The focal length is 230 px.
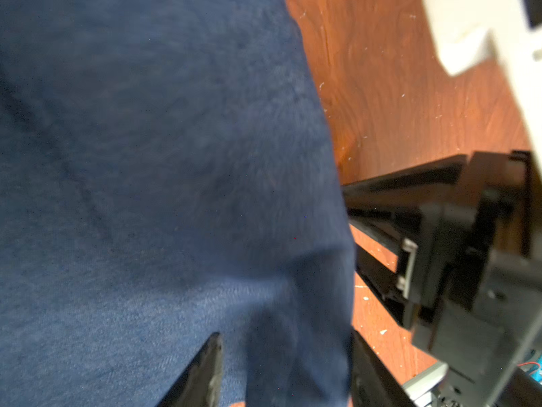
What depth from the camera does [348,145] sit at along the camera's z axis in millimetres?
162

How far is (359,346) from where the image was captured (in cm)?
7.7

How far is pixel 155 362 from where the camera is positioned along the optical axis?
145 millimetres

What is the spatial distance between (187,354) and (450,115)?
0.258 meters

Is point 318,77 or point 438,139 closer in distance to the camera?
point 318,77

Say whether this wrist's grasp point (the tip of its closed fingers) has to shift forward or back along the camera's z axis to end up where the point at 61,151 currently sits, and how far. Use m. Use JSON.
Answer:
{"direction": "forward", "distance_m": 0.019}

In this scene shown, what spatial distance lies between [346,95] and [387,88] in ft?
0.109

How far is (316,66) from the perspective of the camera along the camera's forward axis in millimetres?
141

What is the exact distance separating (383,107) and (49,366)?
9.79 inches

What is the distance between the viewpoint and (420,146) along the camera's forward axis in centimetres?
17.9

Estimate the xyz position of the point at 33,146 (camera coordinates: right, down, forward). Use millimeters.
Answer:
(-104, -23, 108)

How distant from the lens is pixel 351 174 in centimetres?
16.8

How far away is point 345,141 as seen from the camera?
0.160 m

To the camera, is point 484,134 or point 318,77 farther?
point 484,134

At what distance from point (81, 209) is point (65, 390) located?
0.314ft

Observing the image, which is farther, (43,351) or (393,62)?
(393,62)

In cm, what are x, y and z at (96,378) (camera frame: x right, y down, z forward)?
(-10.1, 9.5, 13.6)

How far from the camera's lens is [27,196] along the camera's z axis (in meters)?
0.112

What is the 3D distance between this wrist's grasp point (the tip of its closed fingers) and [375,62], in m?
0.166

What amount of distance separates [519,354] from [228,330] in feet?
0.473

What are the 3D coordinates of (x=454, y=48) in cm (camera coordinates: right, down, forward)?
(5.0, -3.9, 6.0)

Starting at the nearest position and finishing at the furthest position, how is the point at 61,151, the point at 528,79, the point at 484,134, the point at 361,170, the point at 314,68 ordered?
the point at 528,79 < the point at 61,151 < the point at 314,68 < the point at 361,170 < the point at 484,134

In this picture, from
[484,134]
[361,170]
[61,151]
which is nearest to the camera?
[61,151]

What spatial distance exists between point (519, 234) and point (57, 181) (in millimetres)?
184

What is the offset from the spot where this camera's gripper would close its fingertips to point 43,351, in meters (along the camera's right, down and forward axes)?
(-0.123, 0.018, 0.031)

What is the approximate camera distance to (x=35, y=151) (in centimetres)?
10.9

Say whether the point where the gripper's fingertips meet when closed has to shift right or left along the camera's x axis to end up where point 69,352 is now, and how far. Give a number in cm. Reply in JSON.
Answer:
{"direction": "left", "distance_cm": 11.5}
